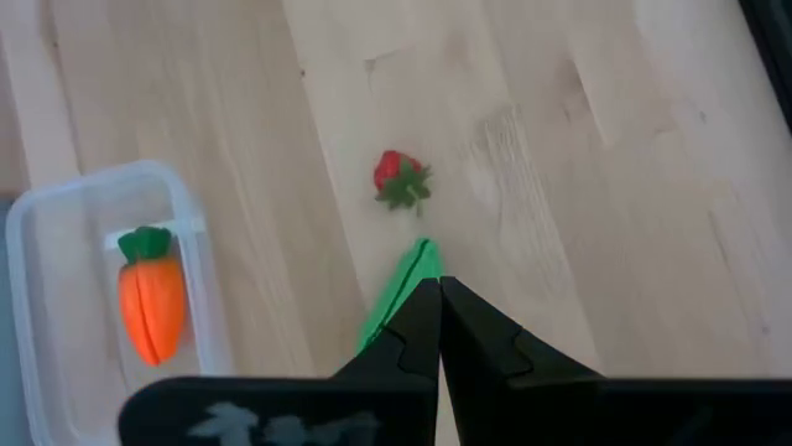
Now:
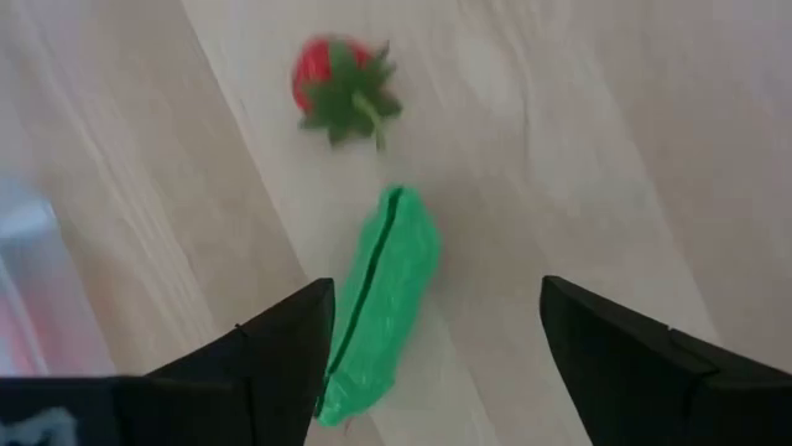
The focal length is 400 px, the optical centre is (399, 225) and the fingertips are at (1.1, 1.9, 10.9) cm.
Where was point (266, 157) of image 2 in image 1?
[347, 211]
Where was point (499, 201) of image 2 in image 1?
[481, 257]
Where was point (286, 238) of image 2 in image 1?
[351, 262]
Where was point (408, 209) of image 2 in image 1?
[430, 252]
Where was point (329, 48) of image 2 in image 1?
[400, 159]
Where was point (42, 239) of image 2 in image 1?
[200, 238]
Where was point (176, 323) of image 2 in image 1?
[274, 311]
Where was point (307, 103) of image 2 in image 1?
[381, 186]
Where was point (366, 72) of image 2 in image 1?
[417, 176]
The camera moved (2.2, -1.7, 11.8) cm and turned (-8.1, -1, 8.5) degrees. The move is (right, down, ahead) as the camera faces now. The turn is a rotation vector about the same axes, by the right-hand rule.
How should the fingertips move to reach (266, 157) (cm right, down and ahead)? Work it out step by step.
In image 1: (347, 211)
Lens distortion: small
Without the rotation = (347, 211) rotated by (8.1, 1, -8.5) degrees = (348, 162)
Disparity in x = 348 - 266 = 82 px
Pixels from centre = 348 - 399 = -51 px
Depth = (focal length * move right - pixels from centre * move ahead) / disparity = (400 * 2.2 - (-51) * 11.8) / 82 = (880 - (-601.8)) / 82 = 1481.8 / 82 = 18.1 cm
Right of the camera = (x - centre x) * depth / focal length = (266 - 399) * 18.1 / 400 = -6.0 cm
Down from the camera = (y - centre y) * depth / focal length = (157 - 225) * 18.1 / 400 = -3.1 cm
Offset = (right, down, depth) - fingertips = (-6.0, -3.1, 18.1) - (1.1, 1.9, 10.9) = (-7.1, -5.0, 7.2) cm
Between the fingers? no
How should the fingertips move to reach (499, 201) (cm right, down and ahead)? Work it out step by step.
In image 1: (481, 257)
Lens distortion: small, but the parallax is too slight for a reliable depth
Depth: about 16.7 cm
Right of the camera = (x - centre x) * depth / focal length = (499 - 399) * 16.7 / 400 = 4.2 cm
Down from the camera = (y - centre y) * depth / focal length = (201 - 225) * 16.7 / 400 = -1.0 cm
Offset = (right, down, depth) - fingertips = (4.2, -1.0, 16.7) - (1.1, 1.9, 10.9) = (3.1, -2.9, 5.8) cm
Between the fingers? no
